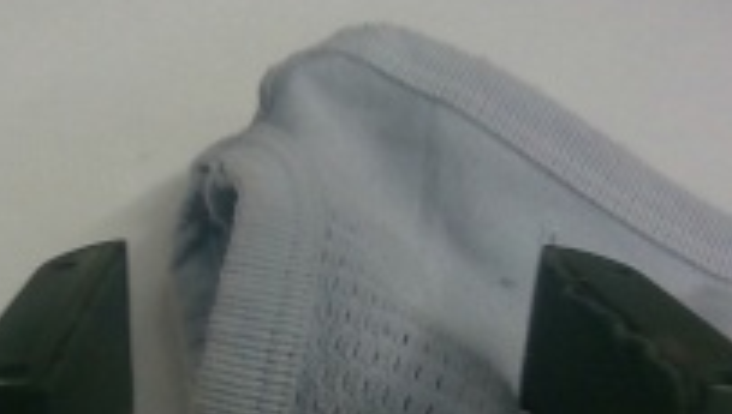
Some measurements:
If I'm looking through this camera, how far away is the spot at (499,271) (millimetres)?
144 mm.
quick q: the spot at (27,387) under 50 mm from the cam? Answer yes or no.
No.
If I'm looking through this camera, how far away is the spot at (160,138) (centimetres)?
21.2 cm.
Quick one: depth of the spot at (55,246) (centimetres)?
18.1 cm.
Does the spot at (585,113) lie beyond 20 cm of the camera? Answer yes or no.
Yes.
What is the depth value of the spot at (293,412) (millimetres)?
99 mm.
